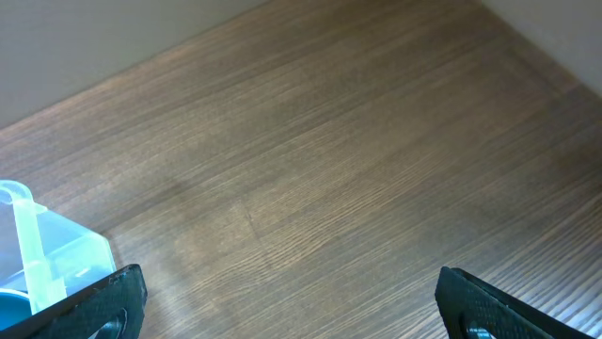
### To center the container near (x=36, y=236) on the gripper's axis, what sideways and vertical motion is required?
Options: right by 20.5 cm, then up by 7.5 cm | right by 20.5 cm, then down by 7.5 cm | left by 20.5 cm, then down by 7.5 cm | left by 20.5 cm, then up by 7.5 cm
left by 20.5 cm, then down by 7.5 cm

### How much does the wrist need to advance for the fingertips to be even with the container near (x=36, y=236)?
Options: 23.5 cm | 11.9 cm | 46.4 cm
11.9 cm

